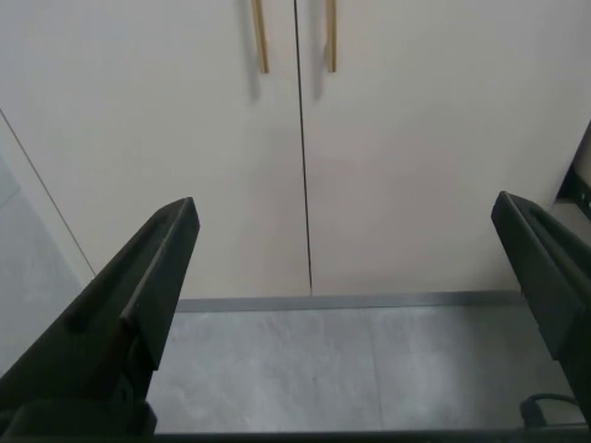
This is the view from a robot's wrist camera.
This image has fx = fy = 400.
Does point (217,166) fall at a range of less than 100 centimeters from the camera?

yes

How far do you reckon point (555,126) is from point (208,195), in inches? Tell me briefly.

distance from point (555,126) to point (208,195) is roughly 21.1 inches

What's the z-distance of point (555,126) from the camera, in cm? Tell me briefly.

Point (555,126) is at a depth of 56.2 centimeters.

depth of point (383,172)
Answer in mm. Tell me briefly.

From where the picture was taken, point (383,172) is about 626 millimeters away.

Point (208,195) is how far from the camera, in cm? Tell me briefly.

Looking through the camera, point (208,195) is about 65.5 centimeters away.

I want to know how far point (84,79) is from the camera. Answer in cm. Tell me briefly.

The range from the camera to point (84,79) is 52.9 centimeters.

